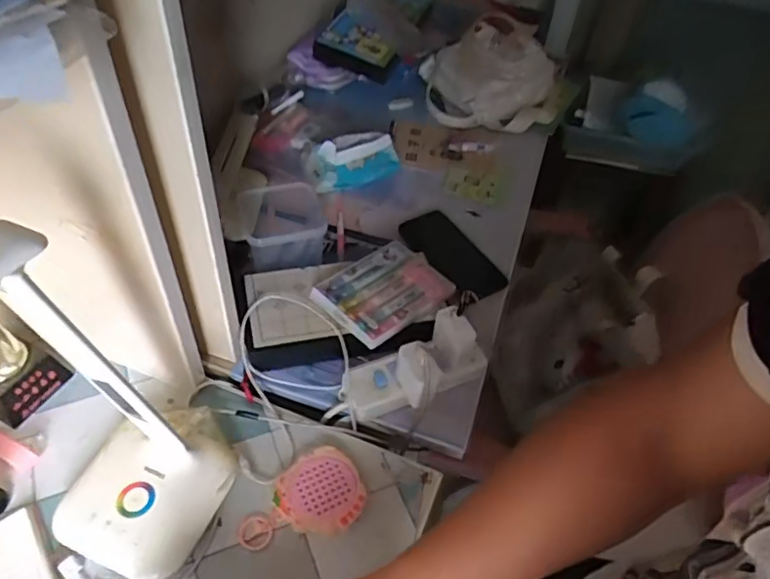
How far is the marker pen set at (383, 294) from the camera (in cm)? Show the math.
Opposite edges: (311, 298), (455, 286)
Actual size ≈ 17.5 cm
Size in the image = √((455 - 311)² + (298 - 286)²) = 144 px
Focal length ≈ 590 px
Distance = focal length × actual size / size in the image = 590 × 17.5 / 144 = 71.7 cm
